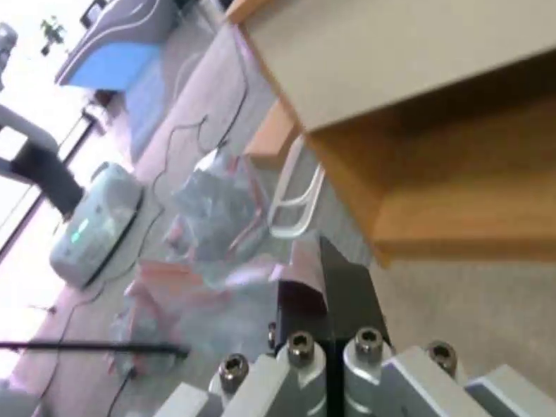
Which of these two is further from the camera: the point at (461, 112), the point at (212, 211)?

The point at (212, 211).

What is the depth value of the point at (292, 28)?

40.5 cm.

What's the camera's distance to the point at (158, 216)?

156.6 cm.

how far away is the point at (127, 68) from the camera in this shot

442.0 cm.

